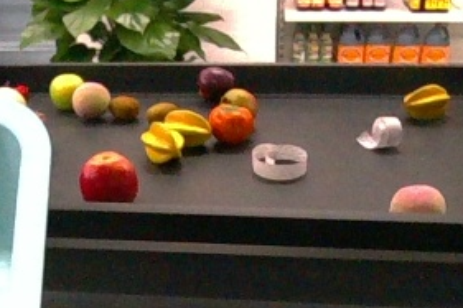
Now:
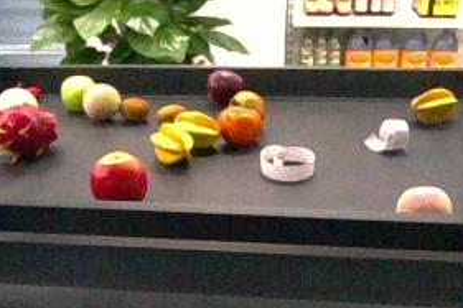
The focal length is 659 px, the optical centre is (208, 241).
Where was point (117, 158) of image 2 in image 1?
[107, 159]
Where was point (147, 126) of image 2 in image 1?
[137, 124]
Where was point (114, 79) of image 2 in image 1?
[104, 78]
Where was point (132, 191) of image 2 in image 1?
[122, 192]
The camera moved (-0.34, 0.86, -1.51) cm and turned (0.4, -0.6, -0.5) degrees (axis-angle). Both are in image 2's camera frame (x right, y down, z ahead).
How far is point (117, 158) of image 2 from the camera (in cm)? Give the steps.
In image 1: (107, 159)
Lens distortion: small
Corrected for the turn = (107, 159) rotated by (-0.4, 0.6, 0.5) degrees = (115, 163)
Disparity in y = 163 - 158 = 5 px, too small to triangulate
Depth ≈ 106.4 cm
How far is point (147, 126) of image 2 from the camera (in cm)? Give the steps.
In image 1: (137, 124)
Lens distortion: small
Corrected for the turn = (137, 124) rotated by (-0.4, 0.6, 0.5) degrees = (145, 128)
Disparity in x = 145 - 147 = -2 px, too small to triangulate
Depth ≈ 138.7 cm
